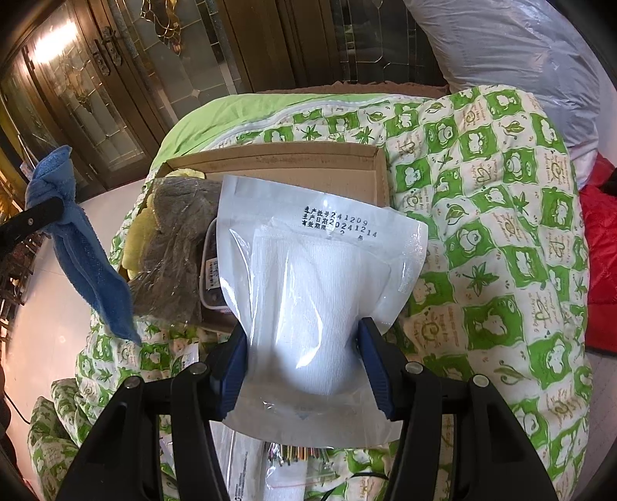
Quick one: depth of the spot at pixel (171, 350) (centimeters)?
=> roughly 21.8 cm
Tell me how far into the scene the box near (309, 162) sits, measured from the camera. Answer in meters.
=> roughly 0.264 m
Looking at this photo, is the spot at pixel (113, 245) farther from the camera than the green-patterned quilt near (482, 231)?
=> yes
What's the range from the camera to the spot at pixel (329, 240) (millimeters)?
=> roughly 114 mm
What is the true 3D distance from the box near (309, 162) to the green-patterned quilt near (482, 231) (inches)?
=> roughly 7.9 in
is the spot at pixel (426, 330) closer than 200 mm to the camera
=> yes
